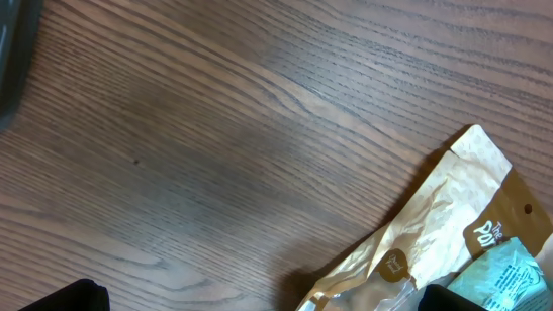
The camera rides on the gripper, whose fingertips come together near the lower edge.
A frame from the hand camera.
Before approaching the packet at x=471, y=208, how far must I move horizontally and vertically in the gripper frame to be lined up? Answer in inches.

right 5.7 in, down 1.6 in

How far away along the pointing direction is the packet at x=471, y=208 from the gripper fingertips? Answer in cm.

roughly 12.0 cm

